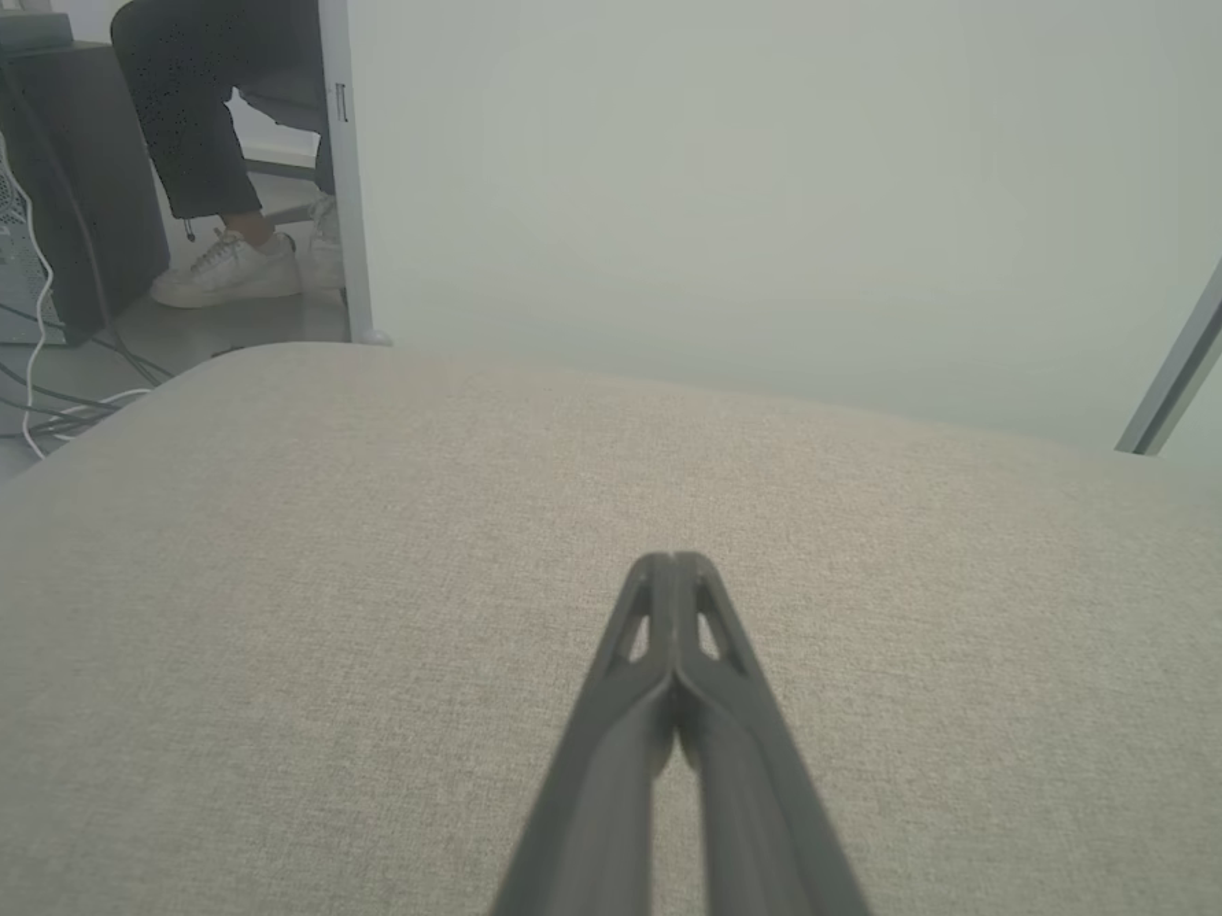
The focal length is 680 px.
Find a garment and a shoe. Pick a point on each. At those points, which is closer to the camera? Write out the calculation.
Garment: pixel (199, 45), depth ≈ 119.6 cm
Shoe: pixel (236, 272), depth ≈ 152.3 cm
Depths: 119.6 < 152.3
Answer: garment
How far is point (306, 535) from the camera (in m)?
0.303
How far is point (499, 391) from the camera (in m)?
0.459
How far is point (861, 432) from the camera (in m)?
0.483
